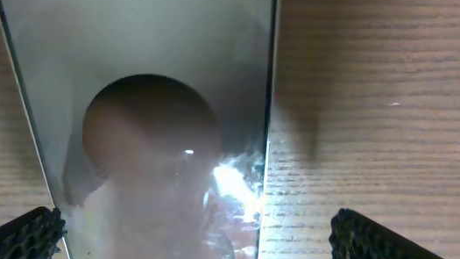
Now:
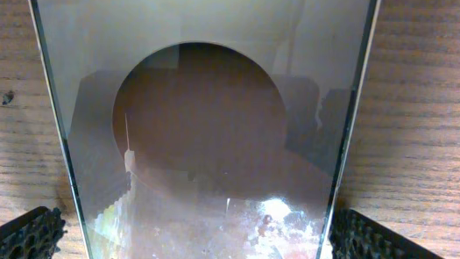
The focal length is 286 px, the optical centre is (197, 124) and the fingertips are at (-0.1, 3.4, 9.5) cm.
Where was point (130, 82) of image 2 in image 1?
[92, 108]
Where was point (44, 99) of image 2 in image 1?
[22, 122]
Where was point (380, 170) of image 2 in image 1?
[303, 164]
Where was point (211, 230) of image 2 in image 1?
[169, 221]
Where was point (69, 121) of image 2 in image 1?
[45, 139]
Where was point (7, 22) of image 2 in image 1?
out of view
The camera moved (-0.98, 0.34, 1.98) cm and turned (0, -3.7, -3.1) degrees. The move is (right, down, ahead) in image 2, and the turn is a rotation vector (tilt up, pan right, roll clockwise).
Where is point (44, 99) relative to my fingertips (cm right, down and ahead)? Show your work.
In image 1: (22, 122)
Lens distortion: small
With the camera's turn undone = (22, 122) rotated by (0, 3.7, 3.1) degrees = (47, 113)
Disparity in y = 113 - 99 = 14 px
Pixels from centre = 113 - 124 = -11 px
Depth = (focal length * move down - pixels from centre * move ahead) / disparity = (286 * 0.34 - (-11) * 1.98) / 14 = (97.24 - (-21.78)) / 14 = 119.02 / 14 = 8.5 cm
Right of the camera = (x - centre x) * depth / focal length = (44 - 197) * 8.5 / 286 = -4.5 cm
Down from the camera = (y - centre y) * depth / focal length = (99 - 124) * 8.5 / 286 = -0.7 cm
Offset = (right, down, depth) - fingertips = (-4.5, -0.7, 8.5) - (-0.1, 3.4, 9.5) = (-4.4, -4.1, -1.0) cm
Would closing now pinch that exact spot? no
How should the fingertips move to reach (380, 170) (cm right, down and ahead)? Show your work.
In image 1: (303, 164)
Lens distortion: small
With the camera's turn undone = (303, 164) rotated by (0, 3.7, 3.1) degrees = (322, 171)
Disparity in x = 322 - 380 = -58 px
Pixels from centre = 322 - 197 = 125 px
Depth = (focal length * move right - pixels from centre * move ahead) / disparity = (286 * (-0.98) - 125 * 1.98) / (-58) = (-280.28 - 247.5) / (-58) = -527.78 / (-58) = 9.1 cm
Right of the camera = (x - centre x) * depth / focal length = (380 - 197) * 9.1 / 286 = 5.8 cm
Down from the camera = (y - centre y) * depth / focal length = (170 - 124) * 9.1 / 286 = 1.5 cm
Offset = (right, down, depth) - fingertips = (5.8, 1.5, 9.1) - (-0.1, 3.4, 9.5) = (5.9, -1.9, -0.4) cm
Would closing now pinch that exact spot? no
